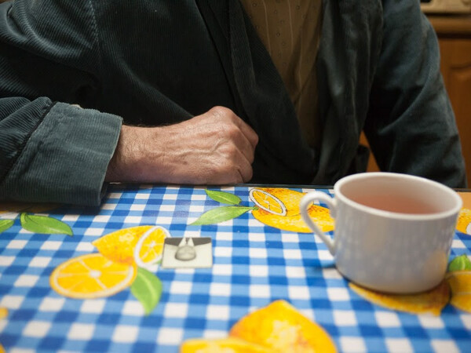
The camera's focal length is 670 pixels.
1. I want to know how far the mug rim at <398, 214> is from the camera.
0.440 metres
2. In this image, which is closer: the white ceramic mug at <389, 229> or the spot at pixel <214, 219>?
the white ceramic mug at <389, 229>
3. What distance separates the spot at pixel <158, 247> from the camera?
0.517 metres
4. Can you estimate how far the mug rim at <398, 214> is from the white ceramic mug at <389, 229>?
0.012 metres
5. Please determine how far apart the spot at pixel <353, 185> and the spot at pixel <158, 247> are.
0.156 metres
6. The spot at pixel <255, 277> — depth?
0.481 metres
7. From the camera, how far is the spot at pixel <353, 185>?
0.506 metres
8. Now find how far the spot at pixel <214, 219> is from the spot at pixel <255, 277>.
0.095 metres
